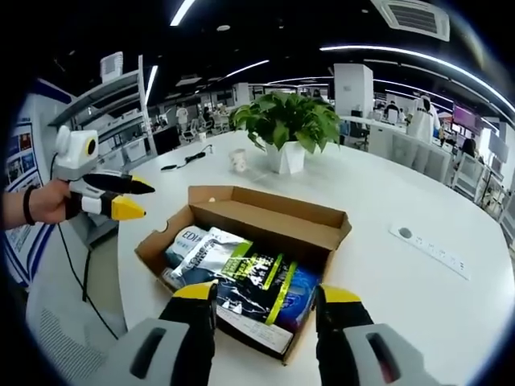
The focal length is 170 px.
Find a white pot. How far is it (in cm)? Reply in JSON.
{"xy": [286, 161], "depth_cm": 57.8}
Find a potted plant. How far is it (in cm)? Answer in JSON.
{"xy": [294, 124], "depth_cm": 48.8}
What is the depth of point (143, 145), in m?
1.565
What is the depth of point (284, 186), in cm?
54.2
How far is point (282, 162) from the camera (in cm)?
58.0
